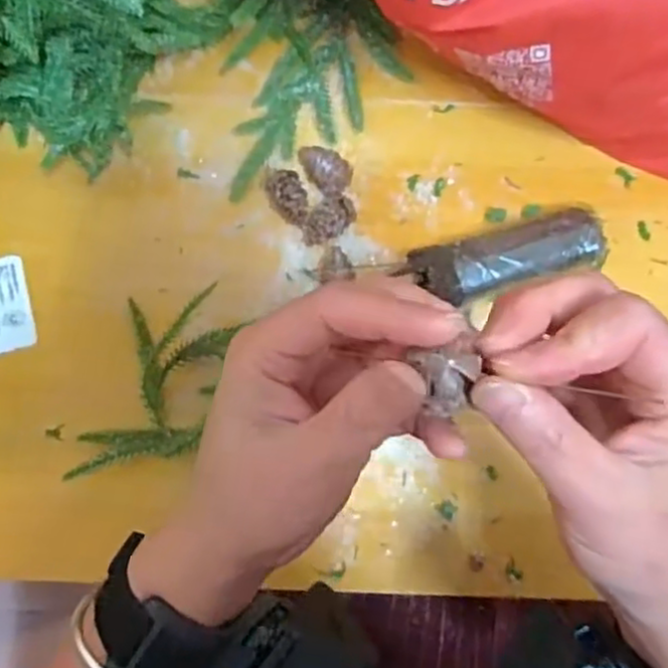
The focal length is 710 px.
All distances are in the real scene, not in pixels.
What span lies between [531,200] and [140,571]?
1.037ft

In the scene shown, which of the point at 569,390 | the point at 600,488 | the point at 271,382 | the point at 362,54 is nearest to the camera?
the point at 600,488

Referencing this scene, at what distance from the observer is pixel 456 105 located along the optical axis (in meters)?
0.452

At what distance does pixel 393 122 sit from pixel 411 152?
23 mm

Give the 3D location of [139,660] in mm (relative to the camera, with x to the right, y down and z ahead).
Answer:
(-68, 114, 248)

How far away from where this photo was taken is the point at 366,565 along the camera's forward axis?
39.0cm

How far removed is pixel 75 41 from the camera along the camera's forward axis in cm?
42.9

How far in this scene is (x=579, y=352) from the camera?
199 mm

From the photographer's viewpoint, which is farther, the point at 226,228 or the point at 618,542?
the point at 226,228

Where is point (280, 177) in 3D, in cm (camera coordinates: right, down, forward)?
(-3.2, -9.4, 42.6)

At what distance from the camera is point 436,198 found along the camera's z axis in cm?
44.0

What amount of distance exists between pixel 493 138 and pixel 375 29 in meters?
0.106

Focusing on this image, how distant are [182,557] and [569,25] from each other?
0.977ft

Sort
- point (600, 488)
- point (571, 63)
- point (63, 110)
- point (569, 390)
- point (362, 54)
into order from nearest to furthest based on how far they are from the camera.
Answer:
point (600, 488)
point (569, 390)
point (571, 63)
point (63, 110)
point (362, 54)

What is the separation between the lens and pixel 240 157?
1.461 feet

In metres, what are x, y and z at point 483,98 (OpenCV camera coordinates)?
(0.095, -0.150, 0.452)

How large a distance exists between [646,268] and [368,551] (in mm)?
236

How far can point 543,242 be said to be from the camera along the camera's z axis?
40.6cm

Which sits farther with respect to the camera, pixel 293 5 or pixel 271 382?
pixel 293 5

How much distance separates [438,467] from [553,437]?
0.205m

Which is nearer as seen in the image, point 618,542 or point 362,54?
point 618,542

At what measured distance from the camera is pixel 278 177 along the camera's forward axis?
42.6cm

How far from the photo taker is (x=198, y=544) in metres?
0.242
